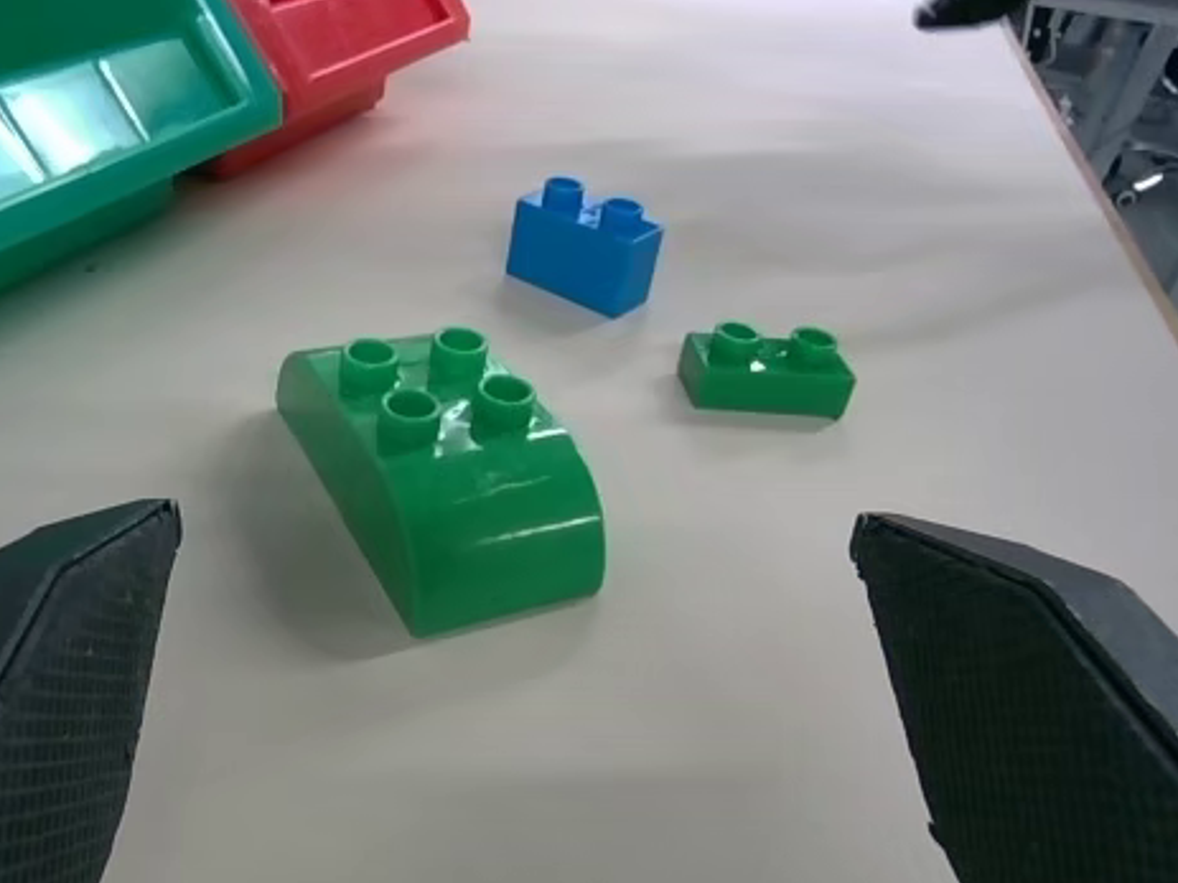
### I need the width of the green block at <459, 482>. (Unit: cm) Leave out the unit.
3.6

### Compare the depth of the blue block at <583, 248> and the green block at <459, 482>. Which is farther?
blue block

### I'd like to know the width of the blue block at <583, 248>. (Unit: cm) Leave out the unit.
2.5

### How long would a straight line from the green block at <459, 482> to the blue block at <583, 248> be? (Unit: cm) Leave out the unit.
10.7

### Actual length of the blue block at <583, 248>, please. (Unit: cm) Leave out the unit.
3.5

